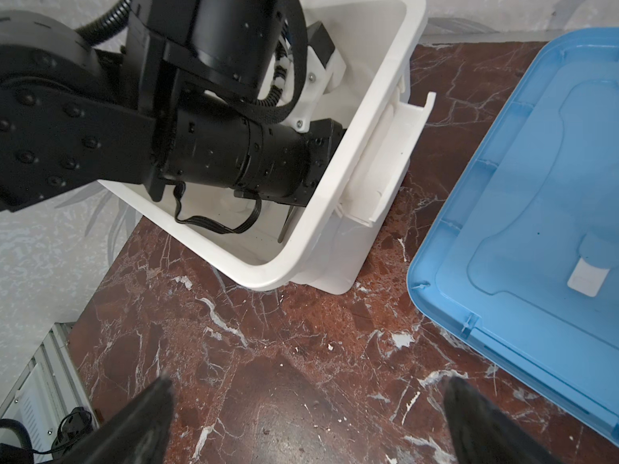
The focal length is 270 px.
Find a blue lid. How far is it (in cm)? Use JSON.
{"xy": [552, 271], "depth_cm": 23.7}
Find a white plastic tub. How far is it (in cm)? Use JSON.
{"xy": [374, 24], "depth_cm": 21.6}
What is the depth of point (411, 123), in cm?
18.6
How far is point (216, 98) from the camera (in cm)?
17.2
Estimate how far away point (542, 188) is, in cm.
26.1
